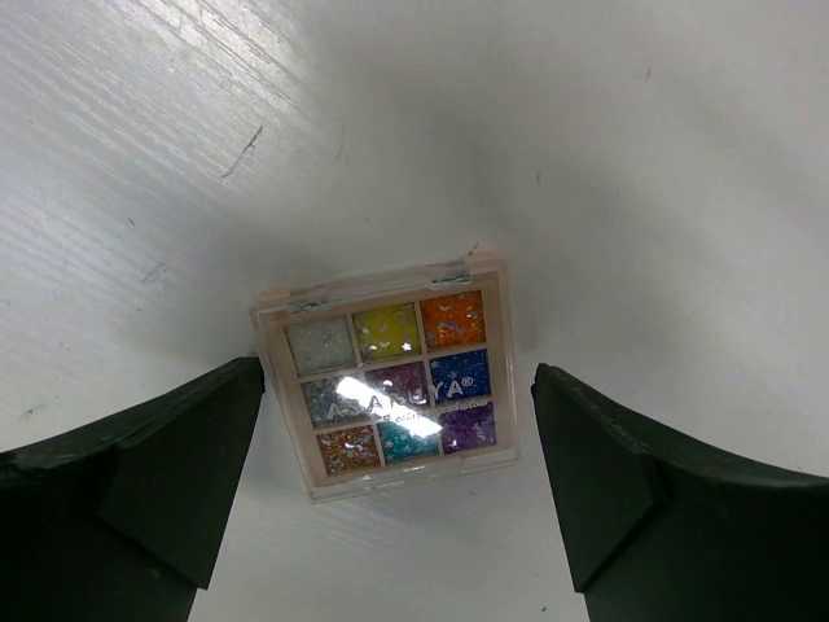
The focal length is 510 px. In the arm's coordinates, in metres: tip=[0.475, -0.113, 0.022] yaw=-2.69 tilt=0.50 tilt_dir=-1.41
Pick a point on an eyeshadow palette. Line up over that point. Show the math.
Eyeshadow palette: at (390, 394)
Where the gripper would land: (391, 363)
Gap right in the image ≈ 0.000 m
Gap up in the image ≈ -0.011 m
Image right, in the arm's axes = (cos(yaw), sin(yaw)) = (cos(-2.69), sin(-2.69)) = (-0.900, -0.436)
Image up, in the arm's axes = (-sin(yaw), cos(yaw)) = (0.436, -0.900)
Move = gap right × image right + gap up × image up = 0.000 × (-0.900, -0.436) + (-0.011) × (0.436, -0.900) = (-0.005, 0.010) m
New position = tip + move = (0.475, -0.113) + (-0.005, 0.010) = (0.470, -0.103) m
Distance to move = √((-0.005)² + 0.010²) = 0.011 m
Lined up before the move (within 0.02 m)? 0.011 < 0.02, so yes
